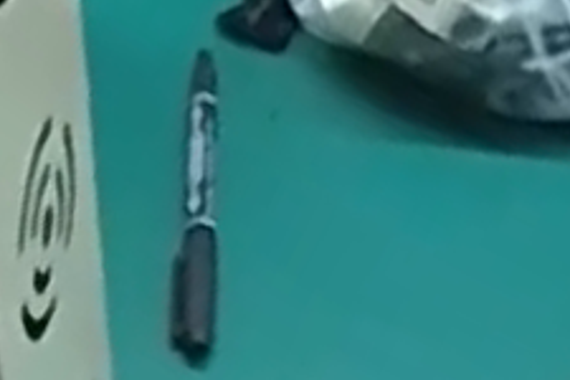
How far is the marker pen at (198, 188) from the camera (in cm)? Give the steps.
Edges: (202, 49), (192, 363)
Real size across the view ≈ 10.6 cm
Size in the image = √((202 − 192)² + (363 − 49)²) = 314 px
Focal length ≈ 1670 px
Distance = focal length × real size / size in the image = 1670 × 10.6 / 314 = 56.4 cm
